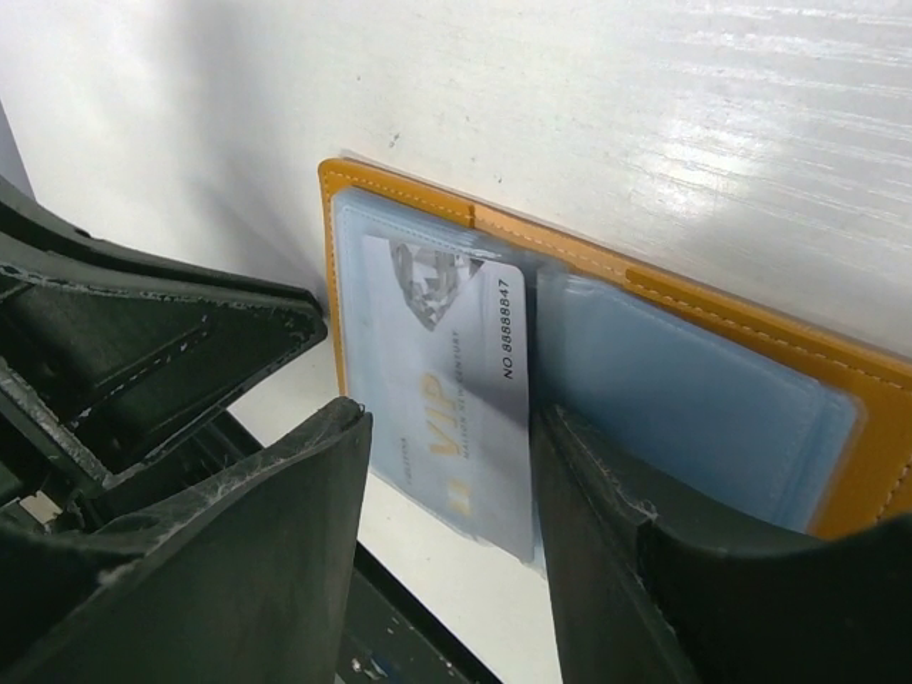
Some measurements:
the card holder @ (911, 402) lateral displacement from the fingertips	7.5 cm to the right
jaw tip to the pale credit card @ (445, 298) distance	2.9 cm
